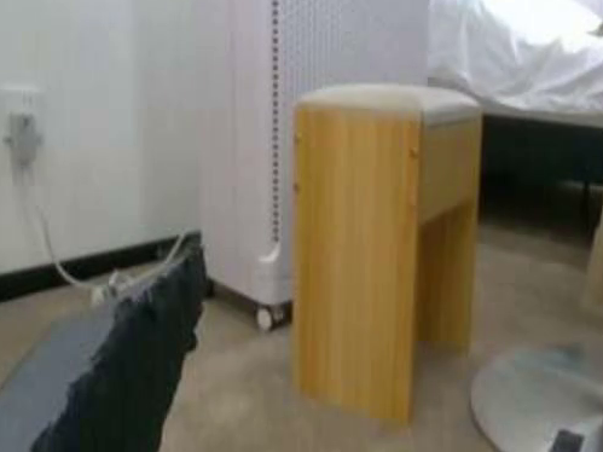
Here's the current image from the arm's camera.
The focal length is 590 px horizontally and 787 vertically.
How far away does the spot at 242,59 sit from the point where this was shot (feet)? Roughly is fine. Leave out the unit.
Answer:
4
Depth difference? the spot at 52,121 vs. the spot at 294,21. I need it in feet. Roughly is fine. Leave out the unit.
Answer:
1
How much distance separates the camera from the spot at 221,158 (feet)? Roughly is fine. Leave out the unit.
Answer:
5
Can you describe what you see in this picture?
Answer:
A wooden stool with a pale padded seat stands on the floor in front of a tall white appliance on casters, with a plug in a wall outlet to the left and a bed-like piece of furniture under a white cover in the background.
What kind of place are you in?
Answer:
An indoor room
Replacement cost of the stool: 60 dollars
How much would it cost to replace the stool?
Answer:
Replacing the stool would cost 60 dollars.
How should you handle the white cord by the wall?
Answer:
Steer clear of it and avoid pulling on it, since it runs to a plug in the wall outlet.
Compute the depth of the small wooden stool at pixel 381,248 in camera coordinates. I need it in feet. Roughly is fine. Leave out the unit.
Answer:
3
